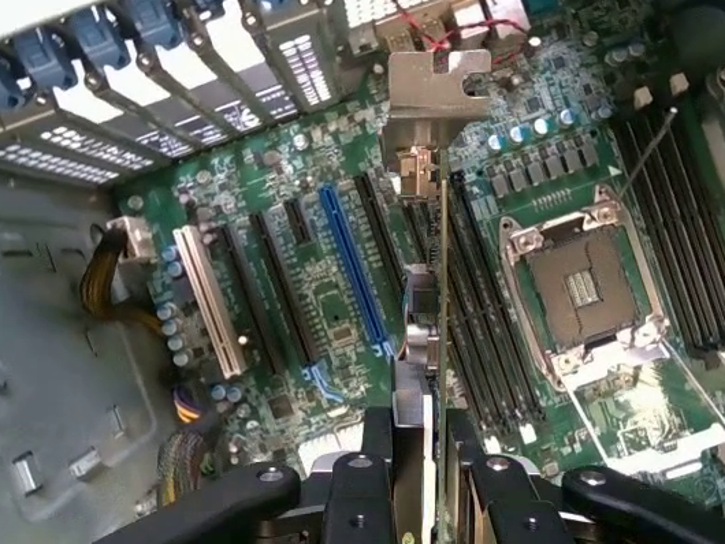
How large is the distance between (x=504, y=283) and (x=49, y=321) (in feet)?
0.729

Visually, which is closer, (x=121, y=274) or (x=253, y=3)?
(x=253, y=3)

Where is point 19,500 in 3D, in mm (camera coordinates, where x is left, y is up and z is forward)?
(116, -77, 182)

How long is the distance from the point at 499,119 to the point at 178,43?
17.6cm

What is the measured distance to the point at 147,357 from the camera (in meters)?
0.295

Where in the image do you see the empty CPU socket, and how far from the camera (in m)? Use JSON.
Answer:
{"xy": [582, 283], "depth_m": 0.294}

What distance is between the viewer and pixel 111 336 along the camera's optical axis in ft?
0.890

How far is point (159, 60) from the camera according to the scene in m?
0.195

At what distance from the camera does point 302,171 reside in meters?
0.303

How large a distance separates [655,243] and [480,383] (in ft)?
0.403

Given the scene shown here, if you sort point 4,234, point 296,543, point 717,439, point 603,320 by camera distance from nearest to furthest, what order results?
point 296,543
point 4,234
point 717,439
point 603,320

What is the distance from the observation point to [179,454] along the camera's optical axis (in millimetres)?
231

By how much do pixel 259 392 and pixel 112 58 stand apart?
18.8cm

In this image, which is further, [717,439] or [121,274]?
[121,274]

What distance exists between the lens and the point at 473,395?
0.295 m

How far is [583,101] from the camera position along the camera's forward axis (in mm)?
293

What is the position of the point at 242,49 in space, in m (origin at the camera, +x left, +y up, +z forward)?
(0.045, 0.084, 0.204)

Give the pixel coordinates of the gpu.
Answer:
(428, 298)

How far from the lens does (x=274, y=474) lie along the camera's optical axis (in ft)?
0.339
